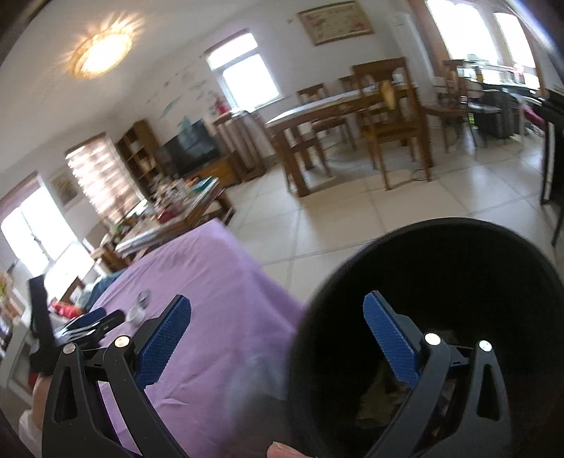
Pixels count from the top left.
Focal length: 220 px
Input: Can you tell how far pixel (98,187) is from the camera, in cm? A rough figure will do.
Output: 289 centimeters
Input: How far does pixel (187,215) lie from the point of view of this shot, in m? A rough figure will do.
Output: 1.74 meters
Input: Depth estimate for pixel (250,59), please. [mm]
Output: 2462 millimeters
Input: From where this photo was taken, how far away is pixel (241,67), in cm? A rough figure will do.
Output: 255 centimeters
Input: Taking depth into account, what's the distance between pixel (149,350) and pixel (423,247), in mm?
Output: 248 millimeters
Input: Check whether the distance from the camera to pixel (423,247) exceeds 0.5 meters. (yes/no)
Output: no
